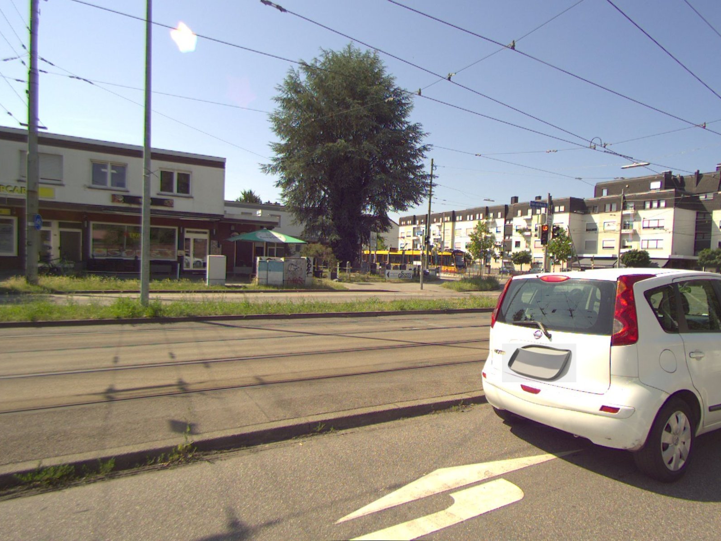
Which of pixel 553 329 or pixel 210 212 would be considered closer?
pixel 553 329

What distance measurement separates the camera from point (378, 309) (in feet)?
40.5

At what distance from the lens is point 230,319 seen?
1011 centimetres

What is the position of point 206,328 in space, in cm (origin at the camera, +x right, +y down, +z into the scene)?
(-310, 112, 909)

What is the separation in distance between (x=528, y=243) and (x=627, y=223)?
15874 millimetres

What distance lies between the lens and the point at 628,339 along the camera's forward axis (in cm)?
315

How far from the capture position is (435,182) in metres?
40.6

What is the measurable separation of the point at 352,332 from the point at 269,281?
47.1ft

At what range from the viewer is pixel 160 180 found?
2938cm

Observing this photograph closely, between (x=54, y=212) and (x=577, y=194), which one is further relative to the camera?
(x=577, y=194)

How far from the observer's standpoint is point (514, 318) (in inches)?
154

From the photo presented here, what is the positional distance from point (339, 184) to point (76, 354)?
33012mm

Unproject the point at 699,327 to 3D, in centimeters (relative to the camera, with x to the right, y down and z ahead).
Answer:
(283, 46, 358)

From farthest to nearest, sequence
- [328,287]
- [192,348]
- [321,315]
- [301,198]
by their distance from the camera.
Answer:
[301,198] → [328,287] → [321,315] → [192,348]

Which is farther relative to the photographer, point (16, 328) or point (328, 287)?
point (328, 287)

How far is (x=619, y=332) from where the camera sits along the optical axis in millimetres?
3127

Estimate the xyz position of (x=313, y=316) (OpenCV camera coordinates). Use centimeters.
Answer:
(-116, 112, 1115)

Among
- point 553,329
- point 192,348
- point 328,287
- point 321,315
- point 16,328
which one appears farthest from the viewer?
point 328,287

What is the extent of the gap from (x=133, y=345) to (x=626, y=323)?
6824mm

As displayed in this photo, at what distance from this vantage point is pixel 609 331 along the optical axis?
318cm

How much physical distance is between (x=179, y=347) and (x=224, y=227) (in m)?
24.5

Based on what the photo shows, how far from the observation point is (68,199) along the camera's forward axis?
23575mm

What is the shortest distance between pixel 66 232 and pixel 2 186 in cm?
419
